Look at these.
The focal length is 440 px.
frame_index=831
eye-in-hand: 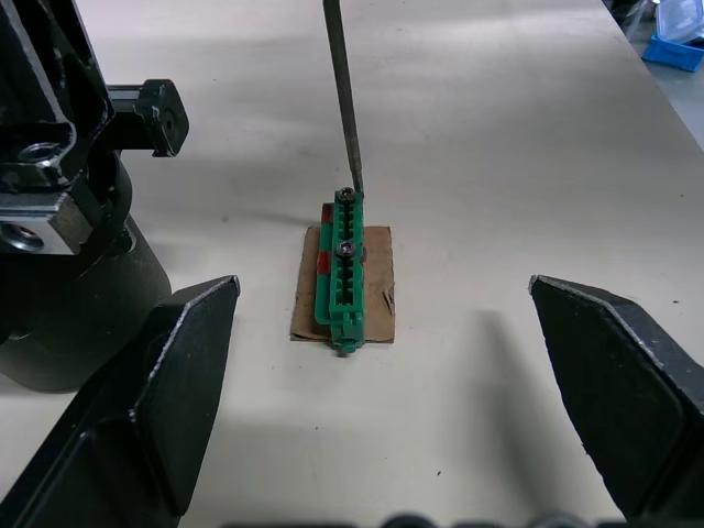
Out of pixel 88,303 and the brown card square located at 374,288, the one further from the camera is the brown card square located at 374,288.
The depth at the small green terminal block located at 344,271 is 11.3 centimeters.
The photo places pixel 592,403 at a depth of 7.5 centimeters.
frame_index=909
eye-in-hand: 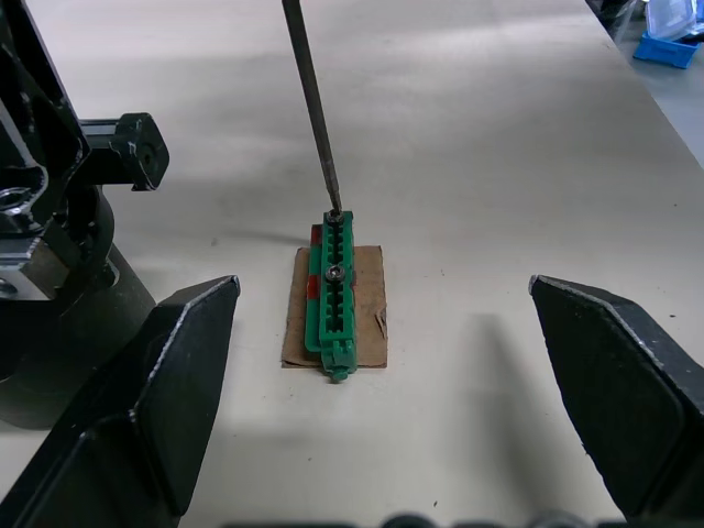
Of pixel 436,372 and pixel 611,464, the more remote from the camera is pixel 436,372.
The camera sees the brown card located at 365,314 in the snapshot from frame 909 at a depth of 11.6 centimeters.
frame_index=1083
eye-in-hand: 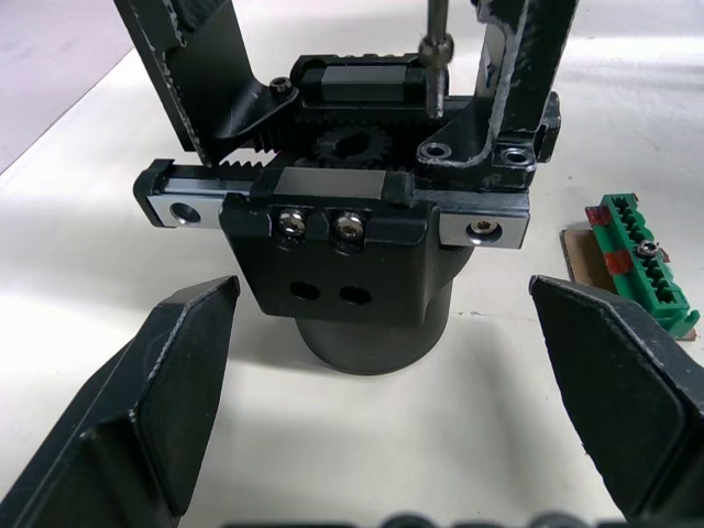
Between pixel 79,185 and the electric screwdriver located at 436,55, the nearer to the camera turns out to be the electric screwdriver located at 436,55.
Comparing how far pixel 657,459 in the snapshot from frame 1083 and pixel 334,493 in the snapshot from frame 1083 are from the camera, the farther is pixel 334,493 in the snapshot from frame 1083.
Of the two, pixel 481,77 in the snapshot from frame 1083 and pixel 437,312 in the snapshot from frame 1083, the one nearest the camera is pixel 481,77 in the snapshot from frame 1083.
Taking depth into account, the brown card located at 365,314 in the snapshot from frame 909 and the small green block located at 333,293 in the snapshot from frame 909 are 1.2 centimeters apart.
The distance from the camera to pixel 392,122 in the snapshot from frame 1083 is 9.4 centimeters.
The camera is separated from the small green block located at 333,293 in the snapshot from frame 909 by 11.0 centimeters.
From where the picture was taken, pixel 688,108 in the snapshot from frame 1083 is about 16.8 centimeters away.
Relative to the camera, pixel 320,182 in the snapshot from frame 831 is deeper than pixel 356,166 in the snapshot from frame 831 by 2.0 centimeters.
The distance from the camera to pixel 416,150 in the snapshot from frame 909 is 16.2 centimeters.
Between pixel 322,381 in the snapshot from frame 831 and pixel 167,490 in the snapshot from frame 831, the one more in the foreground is pixel 167,490 in the snapshot from frame 831.
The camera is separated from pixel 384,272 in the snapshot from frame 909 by 12.6 centimeters.
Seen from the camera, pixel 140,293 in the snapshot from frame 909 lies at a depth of 11.2 centimeters.
